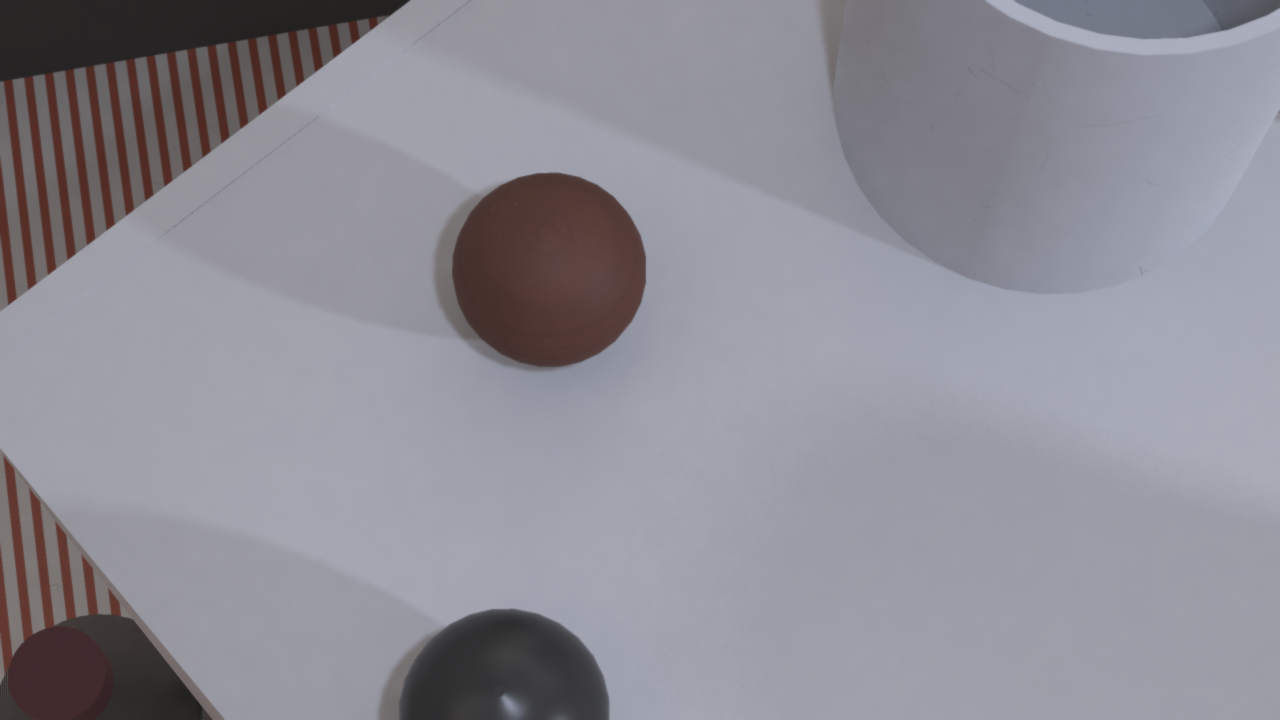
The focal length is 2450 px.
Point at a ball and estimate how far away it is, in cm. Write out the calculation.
Location: (549, 269)
Opposite edges: (452, 270), (645, 270)
Apparent span = 645 − 452 = 193 px
Physical span ≈ 3.9 cm
Distance from the camera = focal length × physical span / apparent span = 2450 × 3.9 / 193 = 49.5 cm
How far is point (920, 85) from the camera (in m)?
0.466
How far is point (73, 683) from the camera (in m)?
0.754
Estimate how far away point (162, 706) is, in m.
0.794
